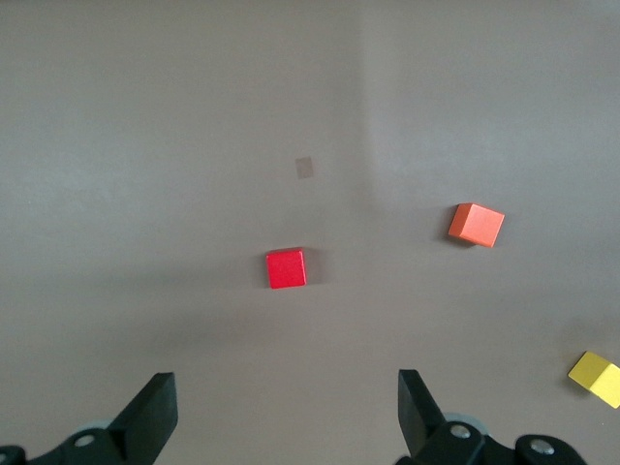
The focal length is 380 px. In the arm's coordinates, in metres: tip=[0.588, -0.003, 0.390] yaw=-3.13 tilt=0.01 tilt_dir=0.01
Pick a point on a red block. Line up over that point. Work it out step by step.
Red block: pixel (285, 263)
Going straight down, the gripper lands at: (309, 255)
Gap right in the image ≈ -0.033 m
Gap up in the image ≈ -0.006 m
Image right, in the arm's axes = (cos(yaw), sin(yaw)) = (cos(-3.13), sin(-3.13)) = (-1.000, -0.012)
Image up, in the arm's axes = (-sin(yaw), cos(yaw)) = (0.012, -1.000)
Move = gap right × image right + gap up × image up = -0.033 × (-1.000, -0.012) + (-0.006) × (0.012, -1.000) = (0.033, 0.006) m
New position = tip + move = (0.588, -0.003) + (0.033, 0.006) = (0.621, 0.003) m
Distance to move = √(0.033² + 0.006²) = 0.034 m
Lined up before moving (within 0.02 m)? 0.034 ≥ 0.02, so no
